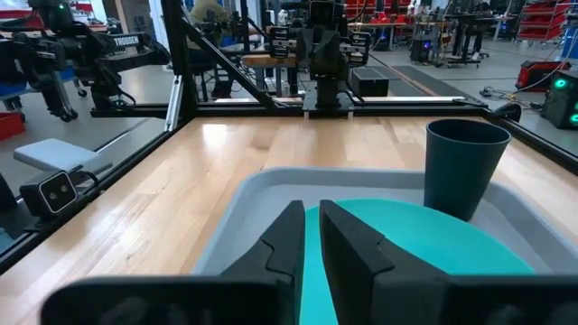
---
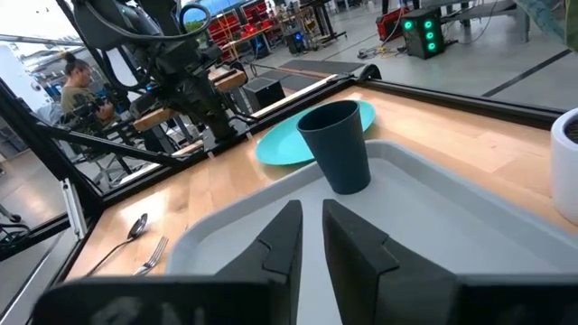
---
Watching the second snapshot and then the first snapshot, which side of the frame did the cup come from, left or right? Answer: left
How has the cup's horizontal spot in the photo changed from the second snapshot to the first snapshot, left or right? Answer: right
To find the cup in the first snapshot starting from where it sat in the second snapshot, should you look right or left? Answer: right
